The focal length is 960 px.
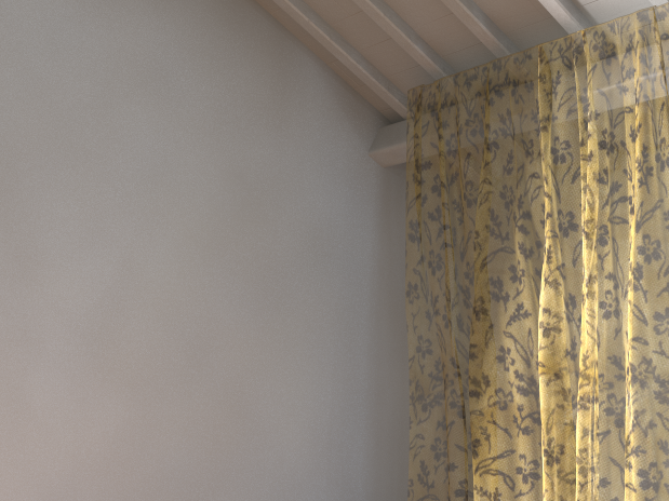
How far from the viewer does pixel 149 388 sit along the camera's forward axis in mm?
4347

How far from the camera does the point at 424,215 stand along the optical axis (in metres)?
15.1

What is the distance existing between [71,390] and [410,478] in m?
11.4

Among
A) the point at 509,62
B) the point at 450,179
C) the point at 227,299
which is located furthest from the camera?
the point at 450,179

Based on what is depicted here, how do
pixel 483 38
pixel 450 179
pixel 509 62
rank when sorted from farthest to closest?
1. pixel 450 179
2. pixel 509 62
3. pixel 483 38

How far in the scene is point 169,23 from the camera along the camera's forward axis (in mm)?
4573

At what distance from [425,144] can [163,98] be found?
11247 millimetres

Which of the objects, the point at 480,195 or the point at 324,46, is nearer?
the point at 324,46

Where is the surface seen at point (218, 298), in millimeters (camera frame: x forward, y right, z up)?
(4591, -543, -226)

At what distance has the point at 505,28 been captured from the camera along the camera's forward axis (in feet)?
14.0

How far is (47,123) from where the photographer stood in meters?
4.19

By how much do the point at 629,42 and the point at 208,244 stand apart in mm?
9877

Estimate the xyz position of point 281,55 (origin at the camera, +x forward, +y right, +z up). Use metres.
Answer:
(4.94, -0.27, 1.00)

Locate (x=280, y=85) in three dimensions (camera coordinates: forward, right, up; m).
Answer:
(4.92, -0.27, 0.84)

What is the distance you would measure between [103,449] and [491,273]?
11085 millimetres

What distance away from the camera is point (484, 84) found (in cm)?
1457

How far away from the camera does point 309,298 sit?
490 cm

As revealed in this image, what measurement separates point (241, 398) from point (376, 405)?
82 centimetres

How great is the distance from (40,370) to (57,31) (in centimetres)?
146

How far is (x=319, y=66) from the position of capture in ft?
16.6

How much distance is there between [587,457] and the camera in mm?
20488

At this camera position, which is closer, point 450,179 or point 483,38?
point 483,38

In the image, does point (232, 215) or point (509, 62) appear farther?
point (509, 62)
